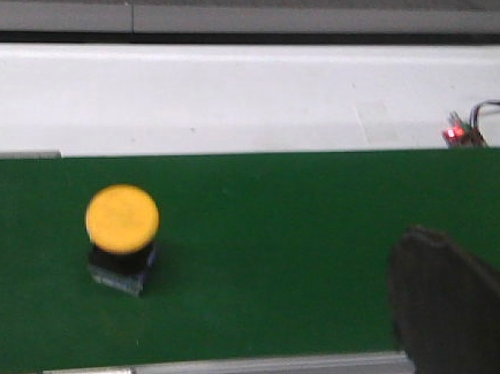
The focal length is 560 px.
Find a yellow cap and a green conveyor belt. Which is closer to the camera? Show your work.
Yellow cap: at (122, 215), depth ≈ 30.4 cm
Green conveyor belt: at (275, 241), depth ≈ 37.4 cm
Compare the depths: 30.4 < 37.4
Closer: yellow cap
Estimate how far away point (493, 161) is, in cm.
42.3
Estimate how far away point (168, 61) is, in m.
0.544
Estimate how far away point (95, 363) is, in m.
0.322
